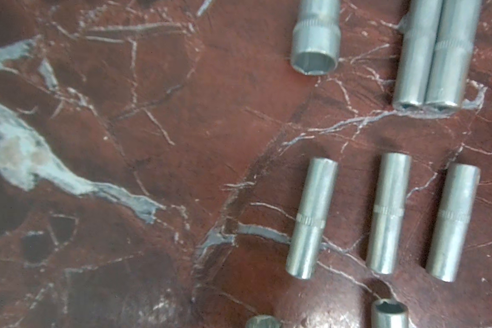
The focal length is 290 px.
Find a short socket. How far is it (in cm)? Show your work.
Location: (317, 35)
Endpoints: (293, 29), (340, 34)
Apparent size = √((340 - 293)² + (34 - 29)²) = 47 px
Actual size ≈ 1.7 cm
Distance = focal length × actual size / apparent size = 290 × 1.7 / 47 = 10.5 cm
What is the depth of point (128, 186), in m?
0.115
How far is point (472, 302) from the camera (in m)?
0.133
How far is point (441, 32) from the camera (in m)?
0.113
